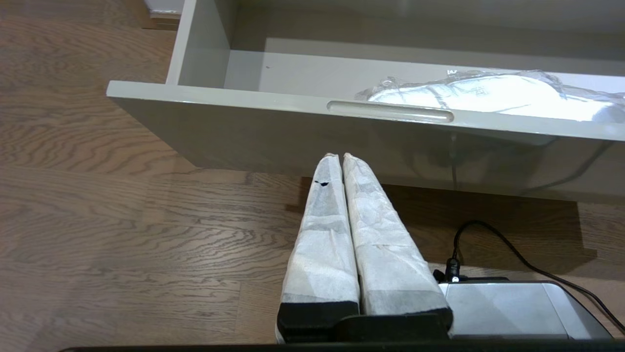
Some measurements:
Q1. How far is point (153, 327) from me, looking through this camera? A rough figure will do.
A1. 32 inches

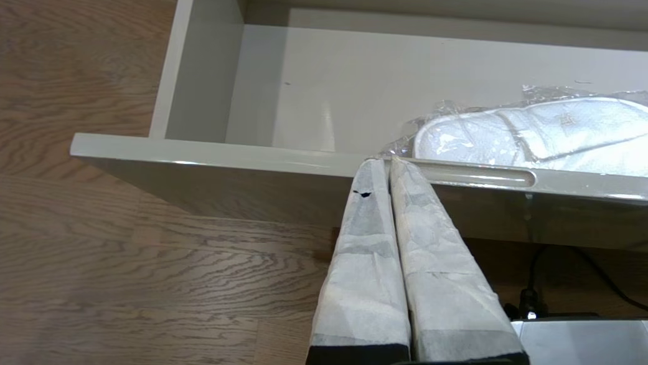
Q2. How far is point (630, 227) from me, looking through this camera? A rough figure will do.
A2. 13 inches

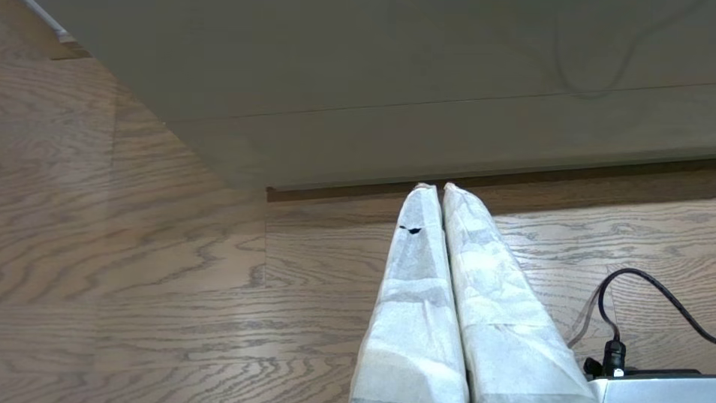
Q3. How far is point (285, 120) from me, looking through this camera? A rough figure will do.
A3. 25 inches

